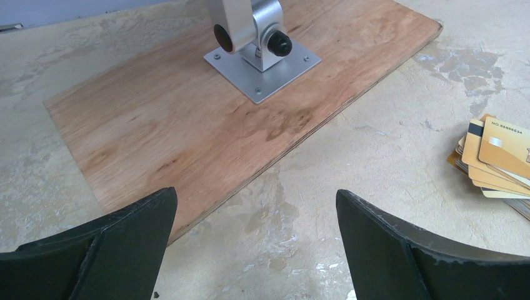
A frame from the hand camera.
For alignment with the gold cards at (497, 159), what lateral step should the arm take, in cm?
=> 20.2 centimetres to the right to line up with the gold cards at (497, 159).
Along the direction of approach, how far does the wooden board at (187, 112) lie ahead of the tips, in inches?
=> About 5.3 inches along the axis.
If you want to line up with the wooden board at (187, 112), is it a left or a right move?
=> Easy: left.
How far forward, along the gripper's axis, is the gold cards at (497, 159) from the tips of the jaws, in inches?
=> 2.5 inches forward.
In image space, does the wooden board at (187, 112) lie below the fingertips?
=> No.
